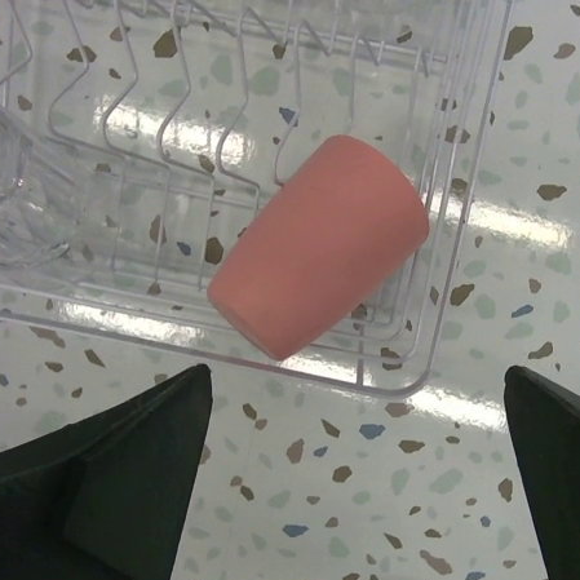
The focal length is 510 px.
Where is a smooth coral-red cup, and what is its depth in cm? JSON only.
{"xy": [319, 247], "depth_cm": 24.0}
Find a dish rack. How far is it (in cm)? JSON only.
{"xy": [172, 144], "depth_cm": 34.5}
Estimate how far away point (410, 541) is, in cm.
39.9
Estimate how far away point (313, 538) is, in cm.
39.9
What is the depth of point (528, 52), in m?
0.332
